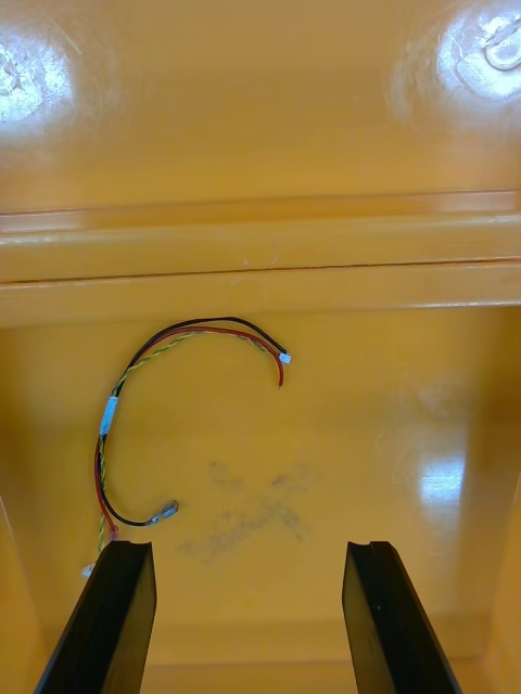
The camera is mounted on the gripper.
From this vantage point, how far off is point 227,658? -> It's 29.8 centimetres away.
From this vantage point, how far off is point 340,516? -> It's 25.5 centimetres away.
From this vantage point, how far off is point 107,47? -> It's 17.1 centimetres away.
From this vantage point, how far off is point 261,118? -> It's 18.1 centimetres away.
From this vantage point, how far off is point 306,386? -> It's 22.5 centimetres away.
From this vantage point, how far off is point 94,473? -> It's 24.1 centimetres away.
